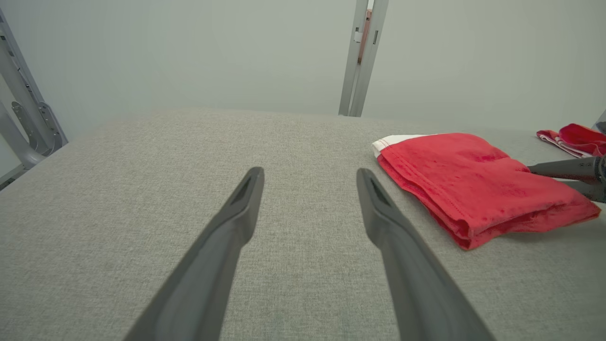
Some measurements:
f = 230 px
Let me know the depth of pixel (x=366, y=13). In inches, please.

It's about 24.4 in away.

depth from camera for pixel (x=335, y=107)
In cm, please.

77.5 cm.

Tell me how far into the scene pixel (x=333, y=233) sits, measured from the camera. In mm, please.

About 220 mm.

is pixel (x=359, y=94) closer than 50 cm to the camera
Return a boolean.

false

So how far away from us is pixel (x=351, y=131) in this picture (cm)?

I'd say 39.7 cm.

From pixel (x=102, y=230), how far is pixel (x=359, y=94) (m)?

Just about 0.710 m.

